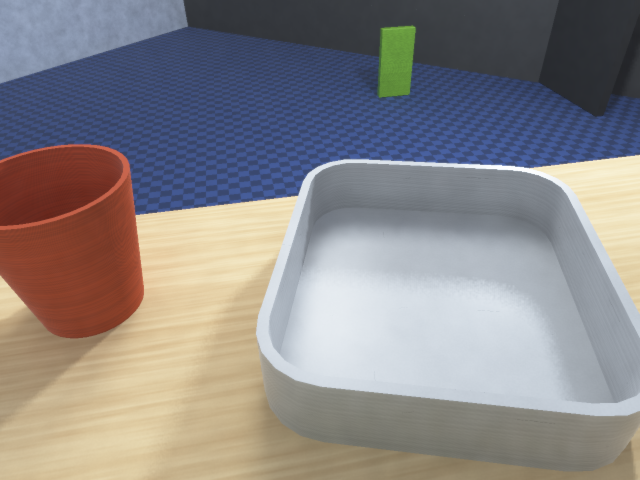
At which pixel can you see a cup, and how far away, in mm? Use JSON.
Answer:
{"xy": [75, 248], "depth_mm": 221}

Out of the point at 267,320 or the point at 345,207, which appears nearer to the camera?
the point at 267,320

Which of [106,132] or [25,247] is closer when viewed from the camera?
[25,247]

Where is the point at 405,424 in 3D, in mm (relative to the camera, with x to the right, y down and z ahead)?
(35, 75, 193)

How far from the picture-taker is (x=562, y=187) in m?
0.298

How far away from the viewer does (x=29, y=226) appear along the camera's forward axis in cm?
20.3

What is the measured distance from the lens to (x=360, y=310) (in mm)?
268

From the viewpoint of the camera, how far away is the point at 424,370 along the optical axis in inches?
9.25

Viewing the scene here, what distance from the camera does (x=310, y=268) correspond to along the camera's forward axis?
29.8 centimetres

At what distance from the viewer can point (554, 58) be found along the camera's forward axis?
7.760 ft

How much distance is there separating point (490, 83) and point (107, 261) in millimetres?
2633

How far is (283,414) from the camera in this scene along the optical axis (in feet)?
0.692

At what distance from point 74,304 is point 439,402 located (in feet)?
0.599

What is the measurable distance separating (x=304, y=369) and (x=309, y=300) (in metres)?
0.049

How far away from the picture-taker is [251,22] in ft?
10.920

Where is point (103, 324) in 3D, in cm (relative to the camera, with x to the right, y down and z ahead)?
(-11.8, 4.6, 26.0)

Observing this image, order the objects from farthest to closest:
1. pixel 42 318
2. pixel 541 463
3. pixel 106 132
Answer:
pixel 106 132 → pixel 42 318 → pixel 541 463

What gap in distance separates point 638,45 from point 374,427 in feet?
8.719
